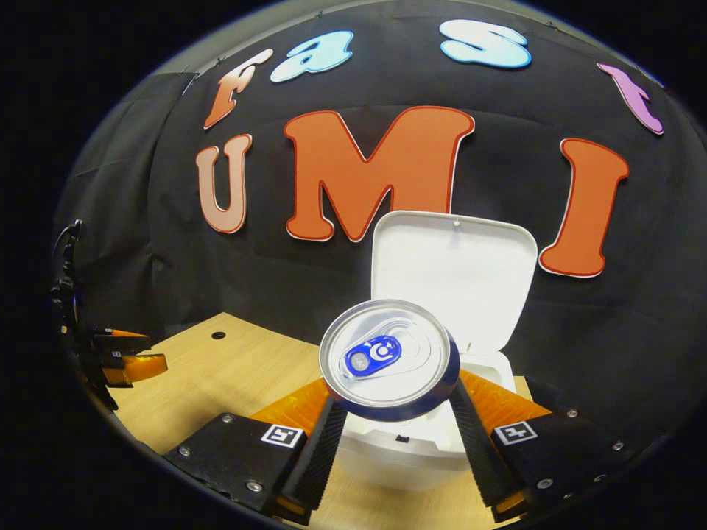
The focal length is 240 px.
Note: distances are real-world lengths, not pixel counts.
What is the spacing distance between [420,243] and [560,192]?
27.6cm

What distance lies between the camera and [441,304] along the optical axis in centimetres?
25.4

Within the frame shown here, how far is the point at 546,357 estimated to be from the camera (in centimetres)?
38.0

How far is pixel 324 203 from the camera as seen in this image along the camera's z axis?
41.9 centimetres

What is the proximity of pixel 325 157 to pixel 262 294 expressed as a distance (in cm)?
44.5

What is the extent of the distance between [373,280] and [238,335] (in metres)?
0.605

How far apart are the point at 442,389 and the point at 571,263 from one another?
40.6 cm

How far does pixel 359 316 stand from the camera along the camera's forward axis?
0.107 metres

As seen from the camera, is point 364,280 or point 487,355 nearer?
point 487,355

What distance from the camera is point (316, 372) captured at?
0.514 meters

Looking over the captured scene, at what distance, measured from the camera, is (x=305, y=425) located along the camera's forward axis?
7.6 cm

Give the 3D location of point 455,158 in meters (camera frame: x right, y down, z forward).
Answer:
(0.148, -0.188, 0.301)

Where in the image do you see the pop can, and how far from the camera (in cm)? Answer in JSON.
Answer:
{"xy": [387, 359], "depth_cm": 9.1}

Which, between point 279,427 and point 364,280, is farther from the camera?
point 364,280

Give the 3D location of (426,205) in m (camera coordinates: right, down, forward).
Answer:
(0.112, -0.109, 0.348)

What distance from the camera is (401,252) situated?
257 mm

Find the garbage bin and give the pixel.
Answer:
(400,448)

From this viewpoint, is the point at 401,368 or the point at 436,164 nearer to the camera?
the point at 401,368

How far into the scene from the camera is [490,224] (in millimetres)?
199
